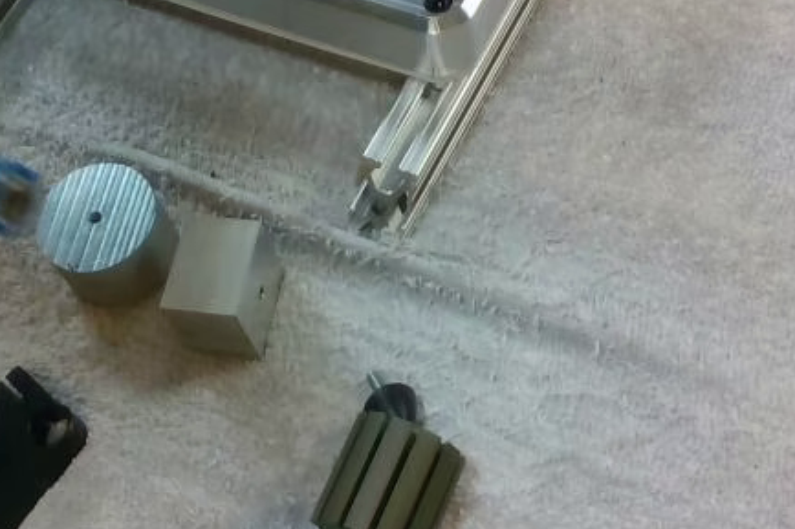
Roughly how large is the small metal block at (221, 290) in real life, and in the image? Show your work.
True size ≈ 5.2 cm
Opposite edges: (206, 350), (239, 220)
Size in the image = √((239 − 206)² + (350 − 220)²) = 134 px
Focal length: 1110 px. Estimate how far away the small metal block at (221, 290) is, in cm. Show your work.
Depth = focal length × true size / size in the image = 1110 × 5.2 / 134 = 43.1 cm
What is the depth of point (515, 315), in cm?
41.1
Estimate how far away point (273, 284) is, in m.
0.427
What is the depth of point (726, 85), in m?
0.435
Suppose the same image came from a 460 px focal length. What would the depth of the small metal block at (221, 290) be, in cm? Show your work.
Depth = focal length × true size / size in the image = 460 × 5.2 / 134 = 17.9 cm
